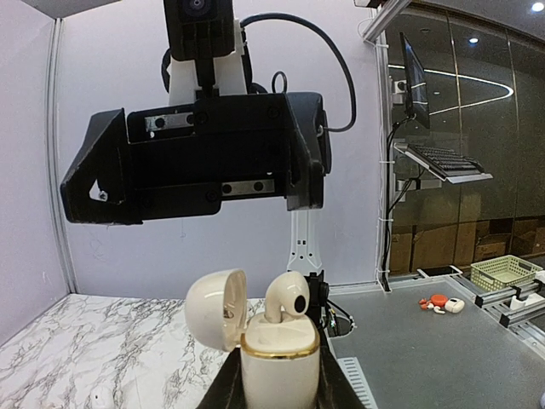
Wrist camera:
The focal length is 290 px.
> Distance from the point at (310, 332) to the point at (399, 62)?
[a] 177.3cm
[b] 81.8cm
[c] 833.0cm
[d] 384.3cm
[b]
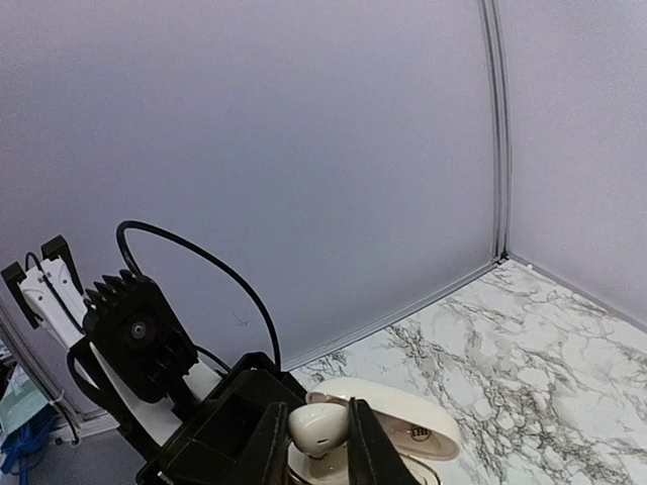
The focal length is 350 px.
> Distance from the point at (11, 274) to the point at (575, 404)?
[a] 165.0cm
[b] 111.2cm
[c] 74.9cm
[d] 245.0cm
[c]
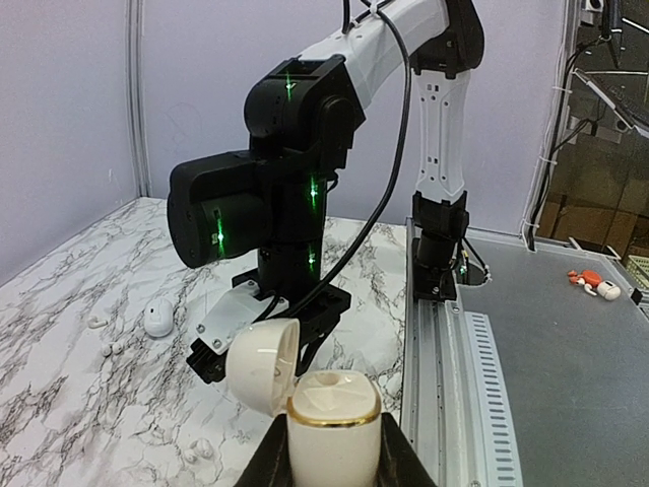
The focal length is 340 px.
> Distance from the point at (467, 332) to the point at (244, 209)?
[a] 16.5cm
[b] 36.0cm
[b]
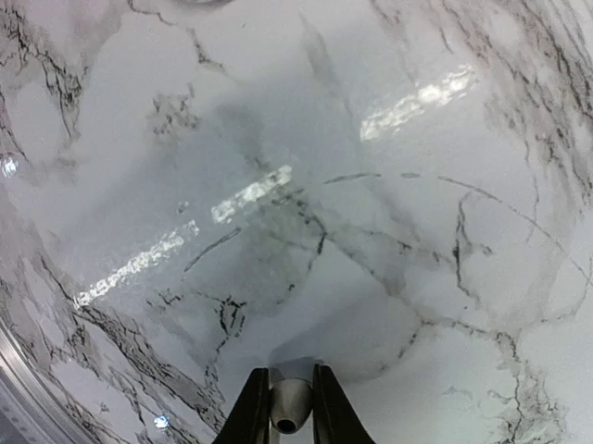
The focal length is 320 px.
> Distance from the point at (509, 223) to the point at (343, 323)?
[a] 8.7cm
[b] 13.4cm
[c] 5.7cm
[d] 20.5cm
[c]
